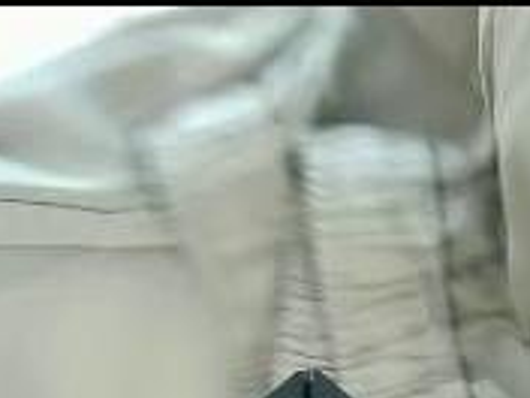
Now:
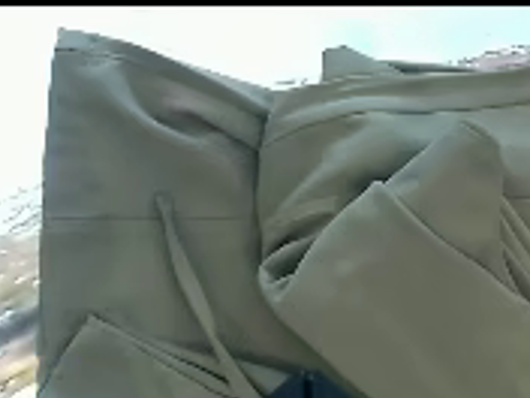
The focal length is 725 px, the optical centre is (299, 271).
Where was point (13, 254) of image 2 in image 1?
out of view
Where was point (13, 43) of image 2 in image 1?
out of view
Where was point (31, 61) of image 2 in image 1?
out of view
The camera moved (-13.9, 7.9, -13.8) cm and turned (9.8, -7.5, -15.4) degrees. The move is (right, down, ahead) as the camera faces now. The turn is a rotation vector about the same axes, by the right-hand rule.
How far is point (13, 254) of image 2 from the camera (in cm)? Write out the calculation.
Same point in image 1: out of view, so can't triangulate
Depth ≈ 41.8 cm
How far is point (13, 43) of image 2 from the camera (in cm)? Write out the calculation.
Same point in image 1: out of view, so can't triangulate
Depth ≈ 42.8 cm
